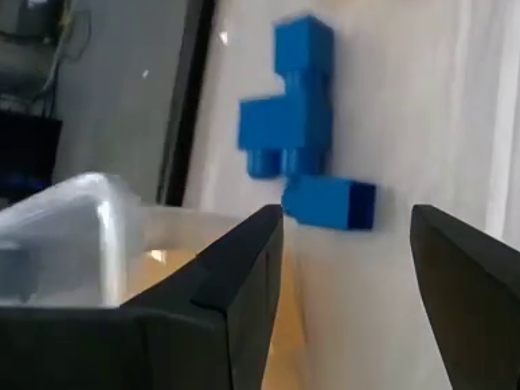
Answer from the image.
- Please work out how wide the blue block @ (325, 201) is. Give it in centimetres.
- 3.0 centimetres.
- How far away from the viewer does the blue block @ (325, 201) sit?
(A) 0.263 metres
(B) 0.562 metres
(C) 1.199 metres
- (A) 0.263 metres
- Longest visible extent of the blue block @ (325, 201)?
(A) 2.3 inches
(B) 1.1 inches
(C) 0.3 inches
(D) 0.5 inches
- (A) 2.3 inches
